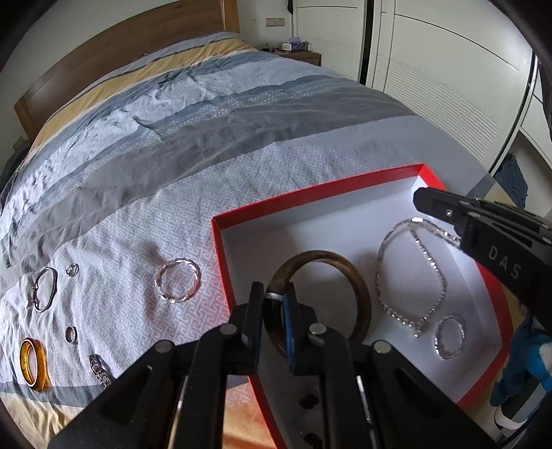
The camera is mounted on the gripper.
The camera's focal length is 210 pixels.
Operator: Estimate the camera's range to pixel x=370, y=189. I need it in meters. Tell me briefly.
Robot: The camera is separated from pixel x=370, y=189 by 0.172 m.
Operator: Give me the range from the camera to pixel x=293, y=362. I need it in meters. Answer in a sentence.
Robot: The distance from the camera to pixel x=293, y=362 comes out to 0.065 m.
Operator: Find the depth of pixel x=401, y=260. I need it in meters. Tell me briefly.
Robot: The z-distance from the camera to pixel x=401, y=260 is 0.157 m.
